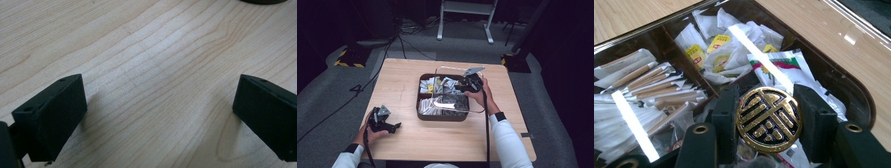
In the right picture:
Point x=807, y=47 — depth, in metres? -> 0.218
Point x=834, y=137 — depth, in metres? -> 0.072
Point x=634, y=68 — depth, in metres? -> 0.219
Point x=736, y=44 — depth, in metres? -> 0.223
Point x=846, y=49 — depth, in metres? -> 0.295
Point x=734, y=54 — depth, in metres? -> 0.223
